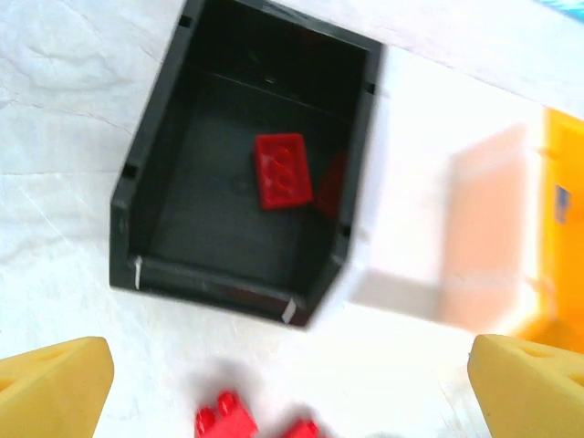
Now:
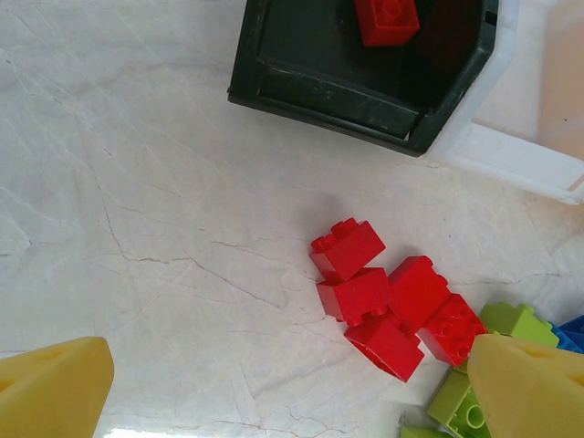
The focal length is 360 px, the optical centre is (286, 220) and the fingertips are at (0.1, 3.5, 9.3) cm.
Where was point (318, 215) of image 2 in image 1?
[208, 379]
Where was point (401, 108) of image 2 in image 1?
[272, 295]
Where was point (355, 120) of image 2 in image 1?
[235, 302]
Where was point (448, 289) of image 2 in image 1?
out of view
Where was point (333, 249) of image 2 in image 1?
[210, 433]
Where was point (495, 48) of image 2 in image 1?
[348, 259]
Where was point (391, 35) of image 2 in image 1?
[286, 204]
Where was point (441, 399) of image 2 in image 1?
out of view
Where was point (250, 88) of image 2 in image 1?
[128, 281]
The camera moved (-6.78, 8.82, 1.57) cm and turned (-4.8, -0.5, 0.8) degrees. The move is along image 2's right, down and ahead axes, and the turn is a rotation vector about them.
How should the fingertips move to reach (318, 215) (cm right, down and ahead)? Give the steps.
Match in image 1: (208, 379)
Lens distortion: small
With the camera's turn undone = (208, 379) rotated by (4.8, 0.5, -0.8) degrees = (216, 345)
Shift in y = 345 - 215 = 130 px
Pixels from centre = 345 - 220 = 125 px
Depth = (focal length * move down - pixels from centre * move ahead) / shift = (360 * 8.82 - 125 * 1.57) / 130 = (3175.2 - 196.25) / 130 = 2978.95 / 130 = 22.9 cm
Right of the camera = (x - centre x) * depth / focal length = (318 - 286) * 22.9 / 360 = 2.0 cm
Down from the camera = (y - centre y) * depth / focal length = (215 - 220) * 22.9 / 360 = -0.3 cm
Offset = (right, down, depth) - fingertips = (2.0, -0.3, 22.9) - (0.1, 3.5, 9.3) = (1.9, -3.8, 13.6) cm
Is that point where the fingertips would close? no
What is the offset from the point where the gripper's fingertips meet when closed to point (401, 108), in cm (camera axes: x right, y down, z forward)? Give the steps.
Match in image 1: (272, 295)
Lens distortion: small
With the camera's turn undone = (272, 295) rotated by (4.8, 0.5, -0.8) degrees = (276, 264)
Shift in y = 264 - 108 = 156 px
Pixels from centre = 264 - 220 = 44 px
Depth = (focal length * move down - pixels from centre * move ahead) / shift = (360 * 8.82 - 44 * 1.57) / 156 = (3175.2 - 69.08) / 156 = 3106.12 / 156 = 19.9 cm
Right of the camera = (x - centre x) * depth / focal length = (401 - 286) * 19.9 / 360 = 6.4 cm
Down from the camera = (y - centre y) * depth / focal length = (108 - 220) * 19.9 / 360 = -6.2 cm
Offset = (right, down, depth) - fingertips = (6.4, -6.2, 19.9) - (0.1, 3.5, 9.3) = (6.3, -9.7, 10.6) cm
Is that point where the fingertips would close? no
